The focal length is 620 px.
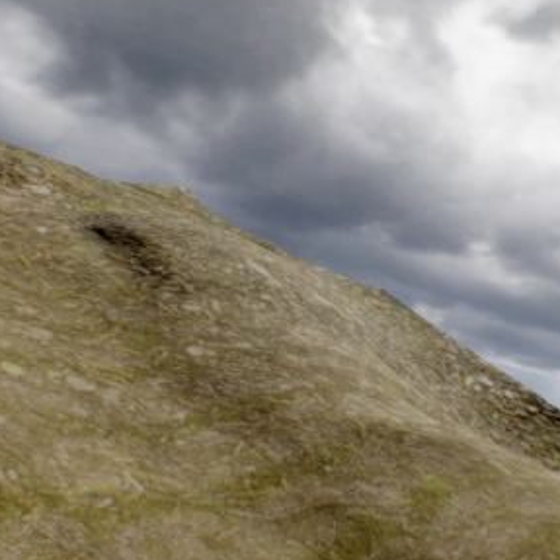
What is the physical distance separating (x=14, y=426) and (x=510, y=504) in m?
11.5

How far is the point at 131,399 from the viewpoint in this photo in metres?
18.4

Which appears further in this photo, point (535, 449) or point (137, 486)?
point (535, 449)

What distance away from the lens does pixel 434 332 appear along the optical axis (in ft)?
148

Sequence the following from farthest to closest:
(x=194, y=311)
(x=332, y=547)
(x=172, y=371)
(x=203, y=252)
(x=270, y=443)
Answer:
(x=203, y=252)
(x=194, y=311)
(x=172, y=371)
(x=270, y=443)
(x=332, y=547)

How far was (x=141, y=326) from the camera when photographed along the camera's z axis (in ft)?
76.3

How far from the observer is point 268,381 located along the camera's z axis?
21056 mm

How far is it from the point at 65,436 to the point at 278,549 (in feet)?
17.4

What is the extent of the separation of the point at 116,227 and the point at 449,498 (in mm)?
23794

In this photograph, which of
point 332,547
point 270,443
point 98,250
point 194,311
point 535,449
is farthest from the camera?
point 535,449

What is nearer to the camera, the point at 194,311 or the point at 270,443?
the point at 270,443

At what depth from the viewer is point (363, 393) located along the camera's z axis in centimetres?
2273

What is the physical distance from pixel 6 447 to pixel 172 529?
356 cm

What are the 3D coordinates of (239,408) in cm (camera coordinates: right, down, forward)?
(-103, 373, 1904)

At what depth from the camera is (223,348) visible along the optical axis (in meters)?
22.9

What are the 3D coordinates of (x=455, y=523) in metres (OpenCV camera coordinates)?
(4.17, 5.64, 14.57)

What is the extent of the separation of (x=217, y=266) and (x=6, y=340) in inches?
541

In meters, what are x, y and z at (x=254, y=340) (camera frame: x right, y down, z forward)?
(-0.75, 2.22, 23.97)

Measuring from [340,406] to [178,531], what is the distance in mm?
7944

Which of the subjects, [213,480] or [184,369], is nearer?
[213,480]

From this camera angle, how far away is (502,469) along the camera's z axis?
1786 cm

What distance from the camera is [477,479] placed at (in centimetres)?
1669

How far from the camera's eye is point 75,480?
13349 millimetres
